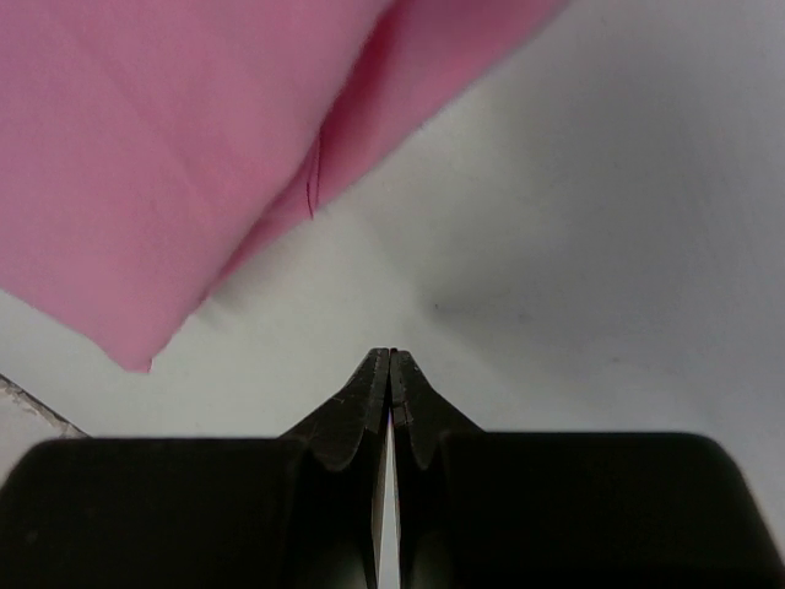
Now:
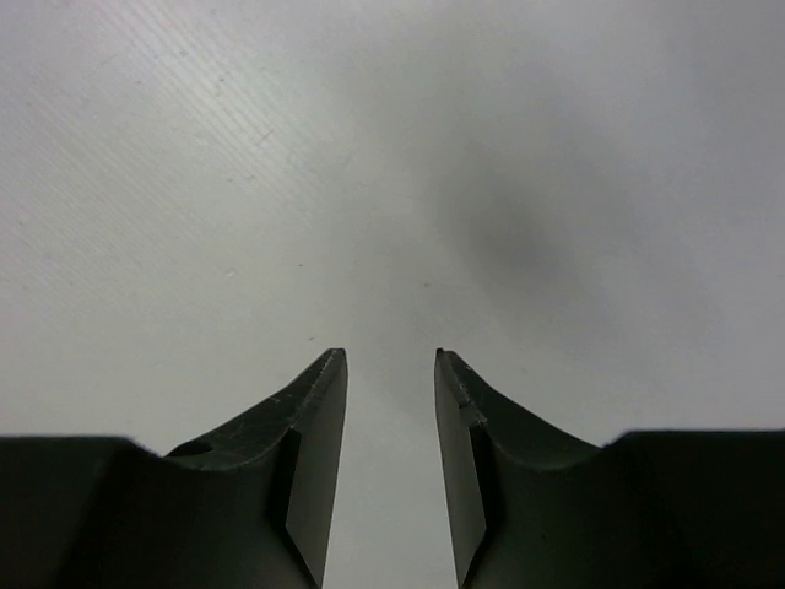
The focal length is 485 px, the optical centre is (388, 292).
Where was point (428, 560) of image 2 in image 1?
out of view
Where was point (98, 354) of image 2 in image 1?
[166, 358]
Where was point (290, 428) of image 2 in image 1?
on the gripper
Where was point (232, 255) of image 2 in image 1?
[347, 282]
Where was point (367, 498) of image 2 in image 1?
hidden
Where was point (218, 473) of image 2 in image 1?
on the gripper
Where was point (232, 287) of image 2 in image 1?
[340, 319]
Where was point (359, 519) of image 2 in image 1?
hidden
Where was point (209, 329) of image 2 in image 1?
[303, 358]
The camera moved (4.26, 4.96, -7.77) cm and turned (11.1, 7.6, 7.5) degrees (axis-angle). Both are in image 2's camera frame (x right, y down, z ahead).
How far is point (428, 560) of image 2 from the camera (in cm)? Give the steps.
Match in image 1: out of view, so can't triangulate
Estimated depth ≈ 34.5 cm
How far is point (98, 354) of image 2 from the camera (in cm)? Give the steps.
Match in image 1: (166, 358)
Lens distortion: small
With the camera's turn undone = (166, 358) rotated by (-11.1, -7.6, -7.5) degrees = (86, 504)
Shift in y = 504 - 354 = 150 px
Pixels from centre = 504 - 292 = 212 px
Depth = (focal length * move down - pixels from centre * move ahead) / shift = (485 * 4.96 - 212 * (-7.77)) / 150 = (2405.6 - (-1647.24)) / 150 = 4052.84 / 150 = 27.0 cm
